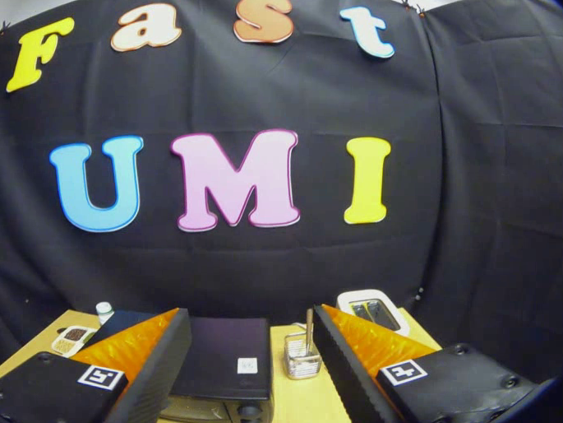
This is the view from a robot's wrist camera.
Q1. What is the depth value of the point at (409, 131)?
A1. approx. 88.0 centimeters

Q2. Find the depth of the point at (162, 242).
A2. approx. 78.0 centimeters

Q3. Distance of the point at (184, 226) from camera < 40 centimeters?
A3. no

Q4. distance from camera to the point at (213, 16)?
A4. approx. 66.6 centimeters

